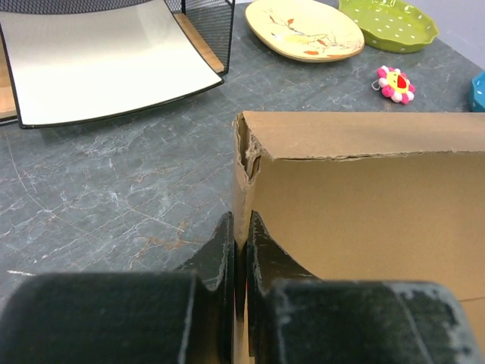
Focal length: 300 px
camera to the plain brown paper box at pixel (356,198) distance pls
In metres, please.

About 0.194 metres

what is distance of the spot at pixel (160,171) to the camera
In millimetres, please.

About 314 millimetres

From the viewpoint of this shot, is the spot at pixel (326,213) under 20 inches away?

Yes

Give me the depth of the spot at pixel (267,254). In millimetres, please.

About 92 millimetres

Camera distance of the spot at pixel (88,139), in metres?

About 0.324 metres

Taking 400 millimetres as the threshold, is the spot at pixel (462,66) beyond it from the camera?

Yes

